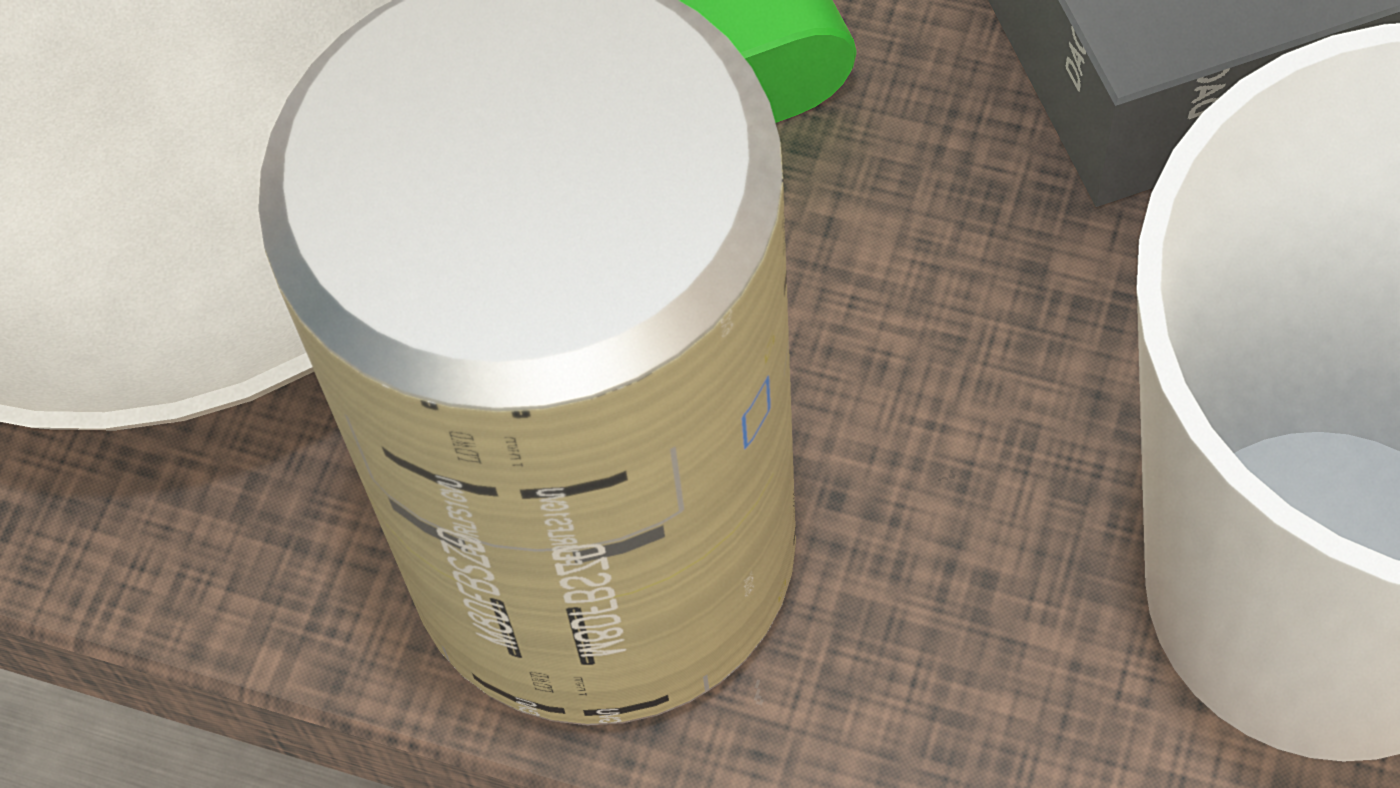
Give me the range from the camera to the spot at [94, 234]. [millimeters]
Answer: 421 mm
How far is the can at [552, 334] from me, looking through this camera in millimeters?
Answer: 271 mm
The spot at [1112, 405] — depth in millimeters?
Answer: 399 mm
